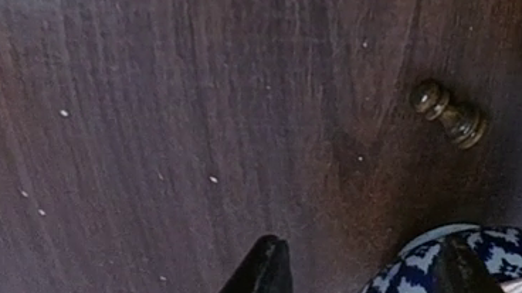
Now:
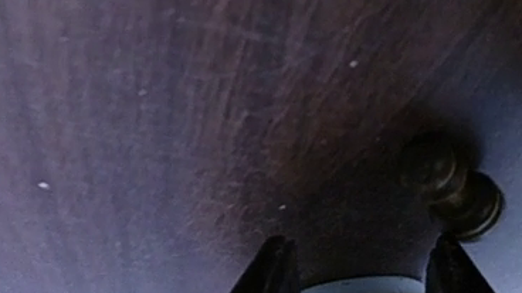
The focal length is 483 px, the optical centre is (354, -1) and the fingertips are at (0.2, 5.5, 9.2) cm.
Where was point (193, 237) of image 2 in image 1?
[312, 202]
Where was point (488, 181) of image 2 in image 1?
[469, 101]
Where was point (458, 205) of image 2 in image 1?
[449, 123]
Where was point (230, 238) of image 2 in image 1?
[336, 198]
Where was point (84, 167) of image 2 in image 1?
[239, 153]
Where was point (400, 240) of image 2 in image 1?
[448, 180]
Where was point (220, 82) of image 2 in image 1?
[305, 71]
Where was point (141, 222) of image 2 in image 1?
[277, 197]
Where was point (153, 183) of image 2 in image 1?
[281, 154]
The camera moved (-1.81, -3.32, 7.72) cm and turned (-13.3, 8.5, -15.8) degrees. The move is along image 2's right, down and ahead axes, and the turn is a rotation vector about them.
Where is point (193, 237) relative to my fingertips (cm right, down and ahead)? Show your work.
Match in image 1: (312, 202)
Lens distortion: significant, but it mostly cancels in the depth
Corrected for the turn = (312, 202) rotated by (13.3, -8.5, 15.8) degrees = (206, 57)
Parallax in y = 57 − 237 = -180 px
Pixels from centre = 57 − (-1) = 58 px
Depth = (focal length × move down − pixels from centre × move ahead) / parallax = (483 × (-3.32) − 58 × 7.72) / (-180) = (-1603.56 − 447.76) / (-180) = -2051.32 / (-180) = 11.4 cm
Right of the camera ≈ -4.3 cm
Down from the camera ≈ 6.4 cm
Offset = (right, down, depth) − fingertips = (-4.3, 6.4, 11.4) − (0.2, 5.5, 9.2) = (-4.5, 0.9, 2.2) cm
Between the fingers? no
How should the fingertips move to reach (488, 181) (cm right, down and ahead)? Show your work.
Match in image 1: (469, 101)
Lens distortion: significant, but it mostly cancels in the depth
Corrected for the turn = (469, 101) rotated by (13.3, -8.5, 15.8) degrees = (379, 4)
Parallax in y = 4 − 181 = -177 px
Pixels from centre = 4 − (-1) = 5 px
Depth = (focal length × move down − pixels from centre × move ahead) / parallax = (483 × (-3.32) − 5 × 7.72) / (-177) = (-1603.56 − 38.6) / (-177) = -1642.16 / (-177) = 9.3 cm
Right of the camera ≈ 2.8 cm
Down from the camera ≈ 3.8 cm
Offset = (right, down, depth) − fingertips = (2.8, 3.8, 9.3) − (0.2, 5.5, 9.2) = (2.6, -1.7, 0.1) cm
Between the fingers? maybe
